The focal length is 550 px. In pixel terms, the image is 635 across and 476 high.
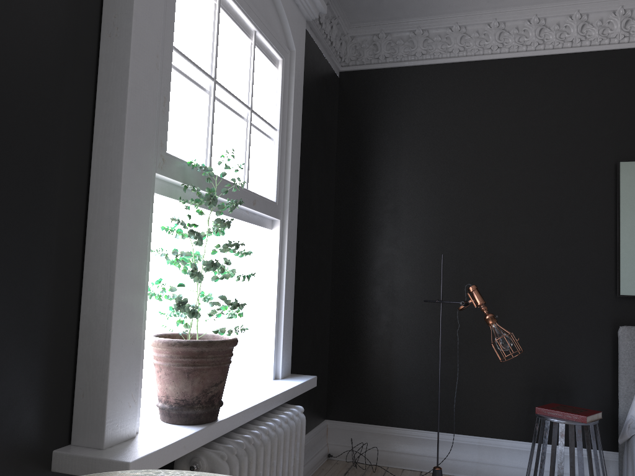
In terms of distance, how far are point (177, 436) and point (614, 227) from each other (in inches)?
149

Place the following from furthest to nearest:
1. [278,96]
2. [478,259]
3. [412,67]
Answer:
[412,67] > [478,259] > [278,96]

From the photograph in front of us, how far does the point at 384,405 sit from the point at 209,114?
10.3ft

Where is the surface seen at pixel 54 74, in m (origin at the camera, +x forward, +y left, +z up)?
(1.78, 0.85, 0.56)

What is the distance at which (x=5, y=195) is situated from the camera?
63.2 inches

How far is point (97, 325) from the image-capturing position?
1.88 meters

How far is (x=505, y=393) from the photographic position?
14.7 feet

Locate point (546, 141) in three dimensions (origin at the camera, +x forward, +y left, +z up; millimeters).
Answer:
(4564, -1897, 897)

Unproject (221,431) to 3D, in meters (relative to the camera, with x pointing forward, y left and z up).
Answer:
(2.30, 0.40, -0.76)

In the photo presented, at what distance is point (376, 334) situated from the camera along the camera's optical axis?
4840 mm

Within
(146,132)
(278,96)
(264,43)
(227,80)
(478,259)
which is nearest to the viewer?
(146,132)

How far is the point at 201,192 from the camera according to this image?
8.32 feet

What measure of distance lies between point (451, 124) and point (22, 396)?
4.05 m

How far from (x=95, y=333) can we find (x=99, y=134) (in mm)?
696

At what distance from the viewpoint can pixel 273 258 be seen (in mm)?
3430

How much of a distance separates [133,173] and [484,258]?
3392 millimetres

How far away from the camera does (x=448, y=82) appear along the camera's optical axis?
4.84 m

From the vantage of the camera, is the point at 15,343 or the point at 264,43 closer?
the point at 15,343

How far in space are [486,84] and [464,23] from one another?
0.56 metres

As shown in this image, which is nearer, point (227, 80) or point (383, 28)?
point (227, 80)

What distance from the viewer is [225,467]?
7.09ft

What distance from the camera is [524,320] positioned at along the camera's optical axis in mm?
4496

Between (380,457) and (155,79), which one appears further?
(380,457)
